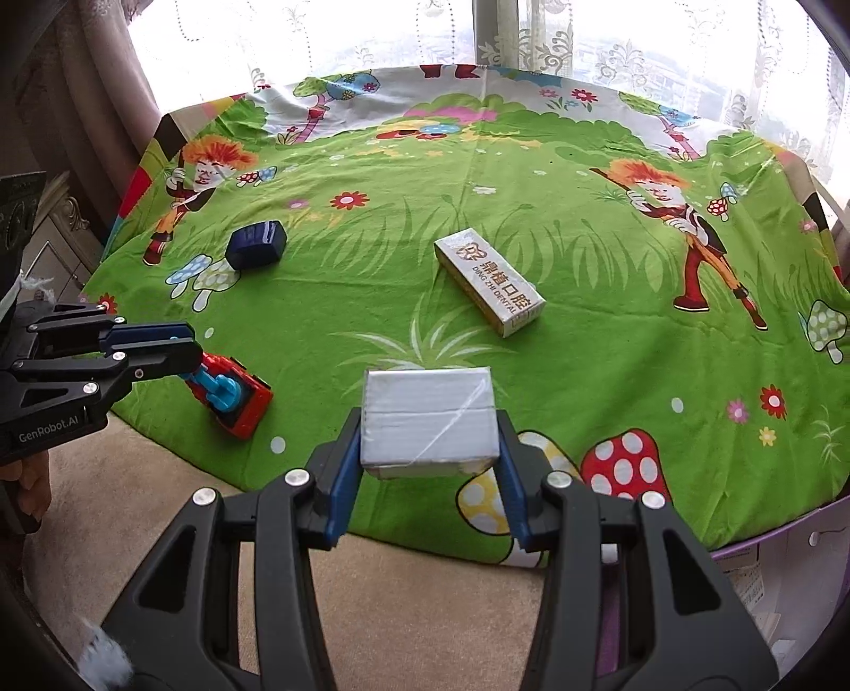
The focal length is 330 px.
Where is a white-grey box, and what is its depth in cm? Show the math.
Position in the image: (427, 418)
Opposite edges: (360, 425), (497, 421)
Span in the image = √((497 - 360)² + (425 - 421)²) = 137 px
True span ≈ 4.4 cm
Distance = focal length · true span / span in the image = 330 · 4.4 / 137 = 10.6 cm
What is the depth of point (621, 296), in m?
0.20
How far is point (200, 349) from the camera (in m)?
0.14
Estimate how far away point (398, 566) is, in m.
0.12
